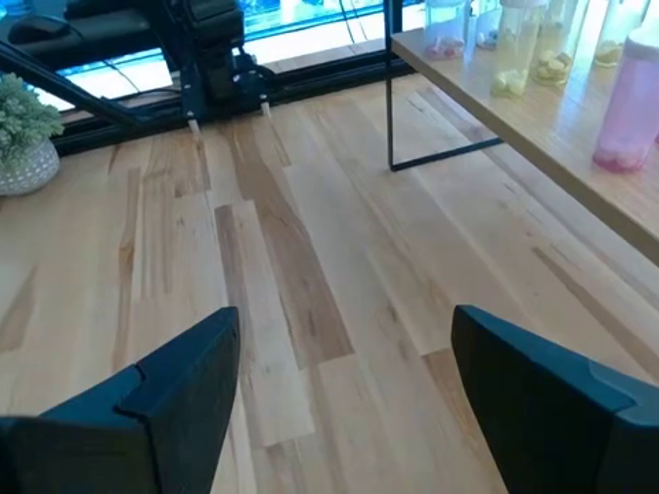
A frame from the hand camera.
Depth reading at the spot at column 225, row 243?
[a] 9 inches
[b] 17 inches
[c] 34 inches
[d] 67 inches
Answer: [b] 17 inches
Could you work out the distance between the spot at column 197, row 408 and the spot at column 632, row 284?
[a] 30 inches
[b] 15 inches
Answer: [b] 15 inches
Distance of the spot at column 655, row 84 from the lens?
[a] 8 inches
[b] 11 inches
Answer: [a] 8 inches
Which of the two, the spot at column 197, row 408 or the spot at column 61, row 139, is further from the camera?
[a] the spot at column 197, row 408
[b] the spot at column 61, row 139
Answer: [b] the spot at column 61, row 139
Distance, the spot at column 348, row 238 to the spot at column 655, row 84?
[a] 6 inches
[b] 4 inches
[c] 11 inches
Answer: [c] 11 inches
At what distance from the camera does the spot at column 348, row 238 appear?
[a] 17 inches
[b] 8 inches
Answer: [a] 17 inches
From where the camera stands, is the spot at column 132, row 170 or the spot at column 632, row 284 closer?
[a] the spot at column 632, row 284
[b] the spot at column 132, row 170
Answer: [a] the spot at column 632, row 284
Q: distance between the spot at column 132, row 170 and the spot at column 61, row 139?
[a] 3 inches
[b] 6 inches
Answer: [b] 6 inches
